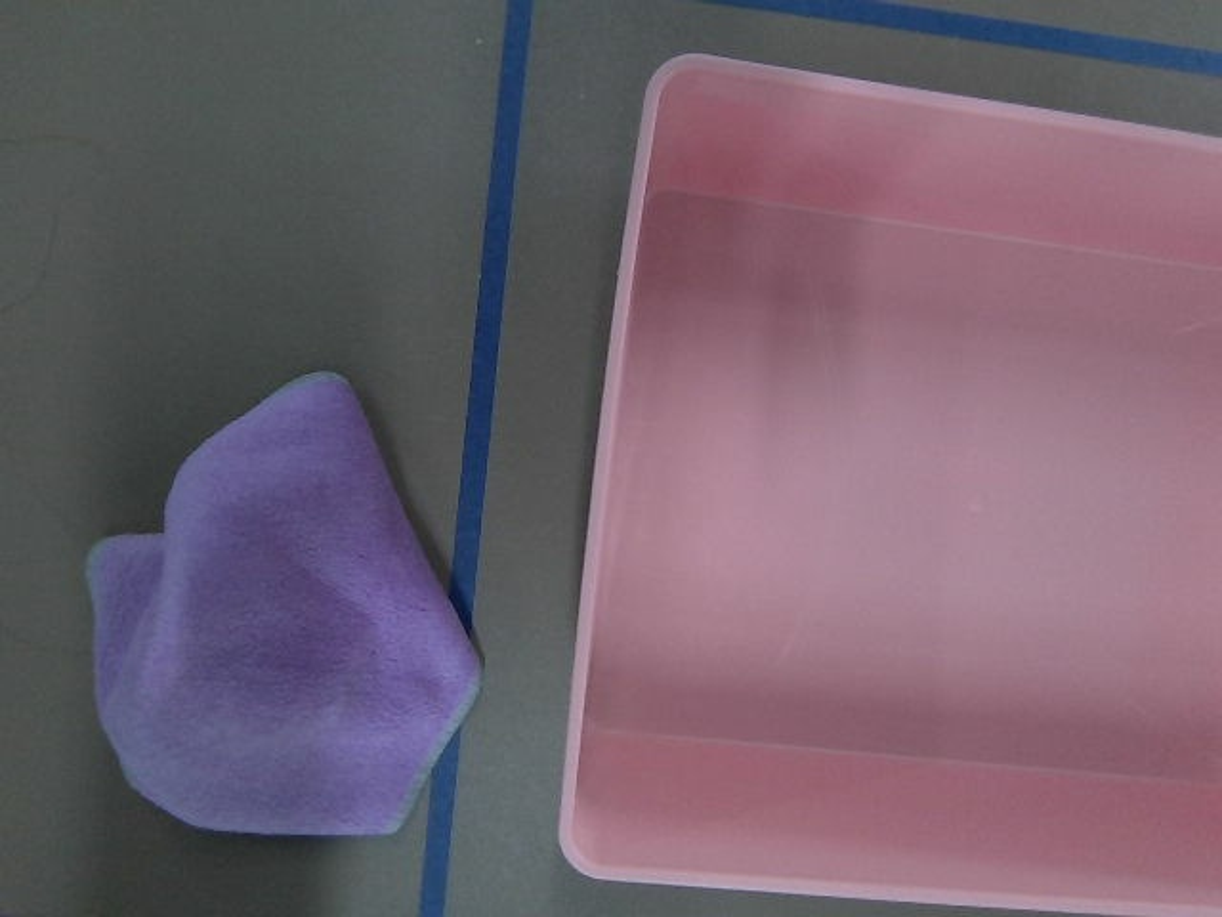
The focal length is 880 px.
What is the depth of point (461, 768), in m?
0.353
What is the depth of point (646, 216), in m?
0.351
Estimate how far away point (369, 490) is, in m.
0.321
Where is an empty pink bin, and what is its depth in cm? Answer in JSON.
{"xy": [900, 495], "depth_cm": 36.2}
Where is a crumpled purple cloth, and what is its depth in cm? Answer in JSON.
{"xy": [289, 648], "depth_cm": 28.9}
